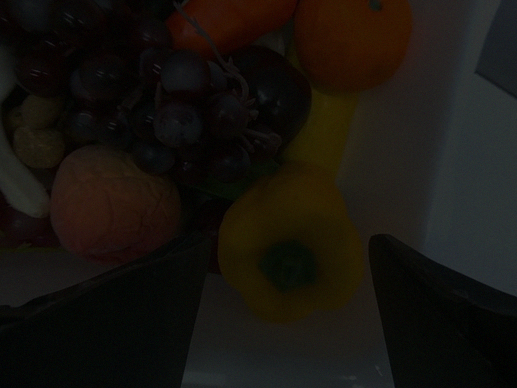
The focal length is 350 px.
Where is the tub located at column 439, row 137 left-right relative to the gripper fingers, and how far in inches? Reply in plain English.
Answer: Close to 2.9 inches right.
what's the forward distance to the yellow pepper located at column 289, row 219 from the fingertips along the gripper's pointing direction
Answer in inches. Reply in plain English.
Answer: Approximately 0.4 inches.
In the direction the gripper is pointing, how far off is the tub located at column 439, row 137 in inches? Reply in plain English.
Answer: The tub located at column 439, row 137: 1.9 inches.
